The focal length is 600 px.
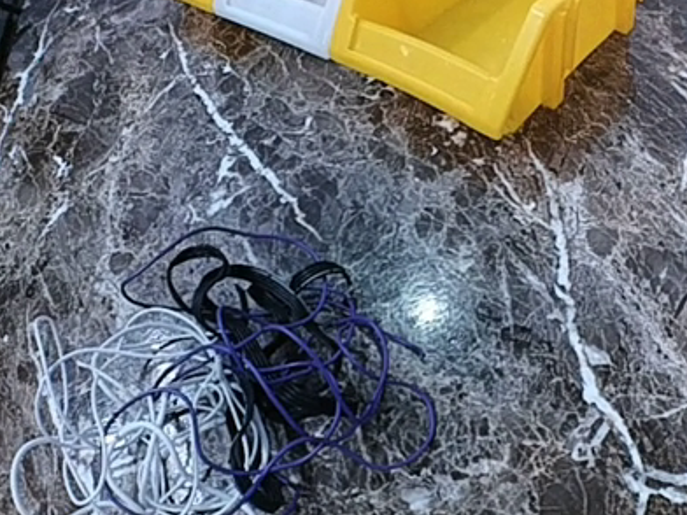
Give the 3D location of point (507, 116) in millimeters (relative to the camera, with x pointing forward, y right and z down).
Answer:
(274, 77, -68)

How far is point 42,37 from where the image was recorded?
526 millimetres

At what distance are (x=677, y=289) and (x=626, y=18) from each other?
18.3 centimetres

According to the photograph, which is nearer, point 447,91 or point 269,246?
point 447,91

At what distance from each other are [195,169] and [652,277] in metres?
0.261

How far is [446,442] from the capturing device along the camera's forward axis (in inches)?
9.21

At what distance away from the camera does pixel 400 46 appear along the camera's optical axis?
0.306 meters

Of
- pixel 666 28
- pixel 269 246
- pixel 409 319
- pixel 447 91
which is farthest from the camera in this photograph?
pixel 666 28

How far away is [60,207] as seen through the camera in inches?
14.62

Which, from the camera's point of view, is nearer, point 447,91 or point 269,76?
point 447,91

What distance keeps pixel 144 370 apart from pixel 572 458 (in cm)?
20.5

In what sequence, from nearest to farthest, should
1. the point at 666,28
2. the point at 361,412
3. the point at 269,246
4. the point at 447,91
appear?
the point at 361,412, the point at 447,91, the point at 269,246, the point at 666,28

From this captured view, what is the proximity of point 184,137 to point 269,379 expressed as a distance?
0.641ft

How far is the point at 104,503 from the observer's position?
0.252 m

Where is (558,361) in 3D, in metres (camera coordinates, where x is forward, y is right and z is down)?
(0.241, 0.091, 0.043)

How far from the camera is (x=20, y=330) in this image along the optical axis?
1.059 feet

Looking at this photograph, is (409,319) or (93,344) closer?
(409,319)

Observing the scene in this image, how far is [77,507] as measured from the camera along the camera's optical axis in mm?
254

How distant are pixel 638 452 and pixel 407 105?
226 mm

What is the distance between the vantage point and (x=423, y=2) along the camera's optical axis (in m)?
0.355

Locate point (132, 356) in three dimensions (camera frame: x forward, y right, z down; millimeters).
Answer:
(293, -109, 49)

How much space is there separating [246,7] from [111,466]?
0.960 feet

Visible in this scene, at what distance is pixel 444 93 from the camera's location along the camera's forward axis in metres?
0.292
